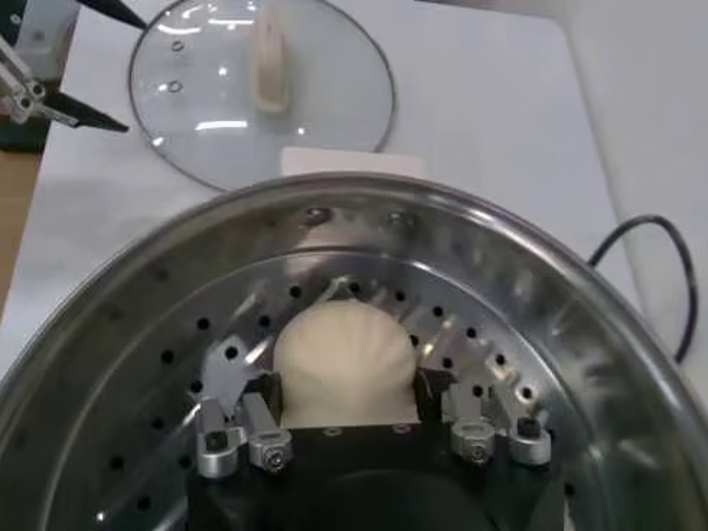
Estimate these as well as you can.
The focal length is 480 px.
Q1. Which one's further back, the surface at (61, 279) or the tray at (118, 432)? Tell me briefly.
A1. That's the surface at (61, 279).

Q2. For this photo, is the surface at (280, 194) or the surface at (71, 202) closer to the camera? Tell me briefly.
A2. It looks like the surface at (280, 194) is nearer.

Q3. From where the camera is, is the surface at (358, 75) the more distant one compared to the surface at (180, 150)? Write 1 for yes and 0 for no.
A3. 1

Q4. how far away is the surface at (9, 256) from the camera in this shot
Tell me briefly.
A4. Somewhere near 1128 mm.

